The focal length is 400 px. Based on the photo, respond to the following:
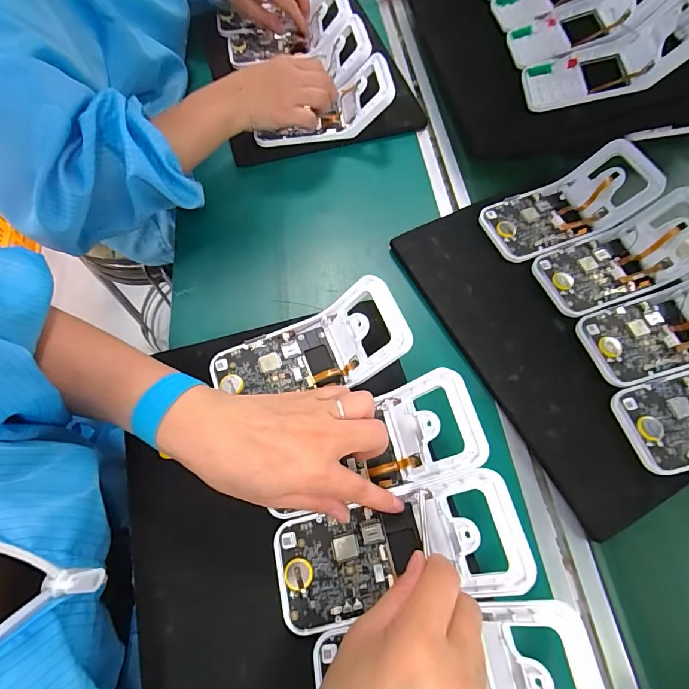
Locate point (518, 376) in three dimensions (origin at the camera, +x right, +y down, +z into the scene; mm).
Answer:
(159, 29, 364)

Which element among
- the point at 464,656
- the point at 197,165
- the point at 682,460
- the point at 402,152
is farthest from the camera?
the point at 402,152

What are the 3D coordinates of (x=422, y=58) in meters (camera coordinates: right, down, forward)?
(0.116, -0.425, 0.590)

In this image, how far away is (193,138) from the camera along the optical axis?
0.41m

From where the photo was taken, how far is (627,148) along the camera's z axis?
42.2 centimetres

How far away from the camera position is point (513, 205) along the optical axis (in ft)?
1.42

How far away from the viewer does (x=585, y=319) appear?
38.1 cm

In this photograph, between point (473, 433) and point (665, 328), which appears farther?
point (665, 328)

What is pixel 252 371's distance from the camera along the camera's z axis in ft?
1.16

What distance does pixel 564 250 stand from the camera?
0.41 metres

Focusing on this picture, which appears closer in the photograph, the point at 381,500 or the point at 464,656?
the point at 464,656

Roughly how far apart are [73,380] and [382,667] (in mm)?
258

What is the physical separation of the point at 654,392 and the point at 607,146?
10.56 inches

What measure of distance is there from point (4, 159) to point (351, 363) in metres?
0.35

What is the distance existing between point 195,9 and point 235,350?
513 millimetres

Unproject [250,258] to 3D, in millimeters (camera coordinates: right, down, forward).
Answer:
(-102, -94, 431)

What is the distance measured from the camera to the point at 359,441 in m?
0.27

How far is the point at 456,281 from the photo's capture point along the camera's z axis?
1.321 feet

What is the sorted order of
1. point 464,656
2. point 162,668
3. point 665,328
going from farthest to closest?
point 665,328 > point 162,668 > point 464,656

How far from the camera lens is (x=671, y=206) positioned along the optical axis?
405 mm

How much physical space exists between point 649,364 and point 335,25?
0.54 m

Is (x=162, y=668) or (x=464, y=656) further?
(x=162, y=668)

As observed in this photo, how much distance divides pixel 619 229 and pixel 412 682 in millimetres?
454
